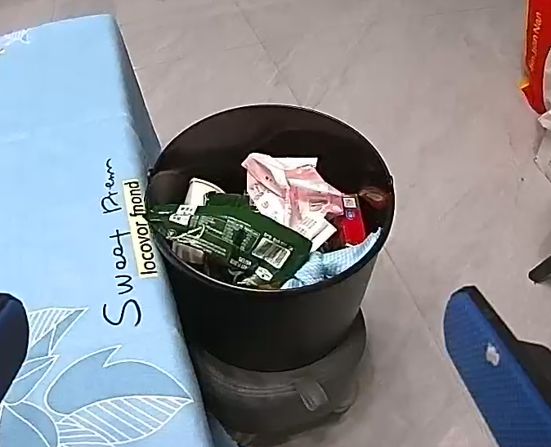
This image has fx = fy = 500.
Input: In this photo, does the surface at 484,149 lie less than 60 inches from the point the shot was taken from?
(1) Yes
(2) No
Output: (1)
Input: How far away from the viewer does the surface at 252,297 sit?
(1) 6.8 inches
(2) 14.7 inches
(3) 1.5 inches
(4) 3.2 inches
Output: (2)
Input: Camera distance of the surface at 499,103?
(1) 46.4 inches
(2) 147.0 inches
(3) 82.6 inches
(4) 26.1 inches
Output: (1)
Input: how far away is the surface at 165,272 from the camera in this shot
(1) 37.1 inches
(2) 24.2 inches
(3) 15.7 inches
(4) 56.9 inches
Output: (3)
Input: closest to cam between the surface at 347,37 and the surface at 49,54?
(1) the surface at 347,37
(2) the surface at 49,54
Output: (2)
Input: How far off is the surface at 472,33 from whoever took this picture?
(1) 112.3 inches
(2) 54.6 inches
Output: (2)
